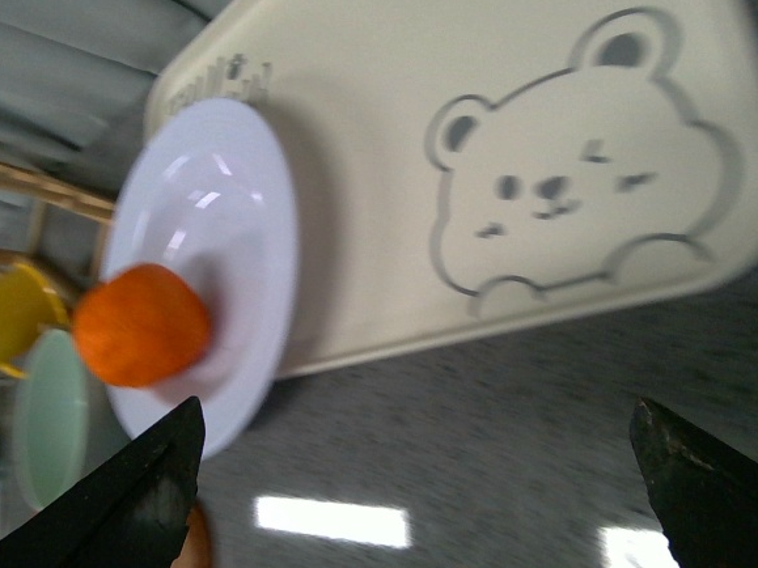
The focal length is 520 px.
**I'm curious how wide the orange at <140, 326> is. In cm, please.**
7.3 centimeters

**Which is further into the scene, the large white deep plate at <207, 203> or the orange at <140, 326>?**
The large white deep plate

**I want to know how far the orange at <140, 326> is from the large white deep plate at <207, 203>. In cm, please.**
11.1 centimeters

